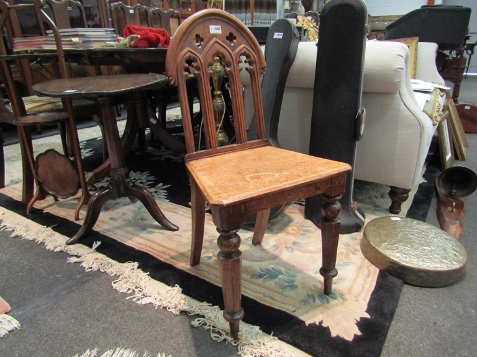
> I need the actual distance from the cream upholstered sofa at (384, 113) to the black guitar case at (275, 85), not the on-screen one. I need it in cm.
About 48 centimeters
> I need the actual distance from the paper on table at (425, 85) to the wooden dining chair at (245, 158), not the on-screen one. I need it in cm.
About 131 centimeters
> I need the actual distance from the hammered brass dish at (414, 251) to the small round tripod table at (111, 135), not the on-screen one. I need it in cm.
About 130 centimeters
> I need the actual distance from the spot at (354, 266) to the spot at (426, 57), not the on-screen one. I need it in cm.
About 205 centimeters
> I need the actual distance from the spot at (292, 74) to the spot at (381, 173), not the on-screen one. I need it in cm.
About 60 centimeters
> What is the depth value of the hammered brass dish, in cm?
About 143 centimeters
> The paper on table at (425, 85) nearer to the lens than the black guitar case at (275, 85)? Return a boolean.
False
> Find which of the wooden dining chair at (245, 158) and the small round tripod table at (111, 135) lies farther from the camera.
The small round tripod table
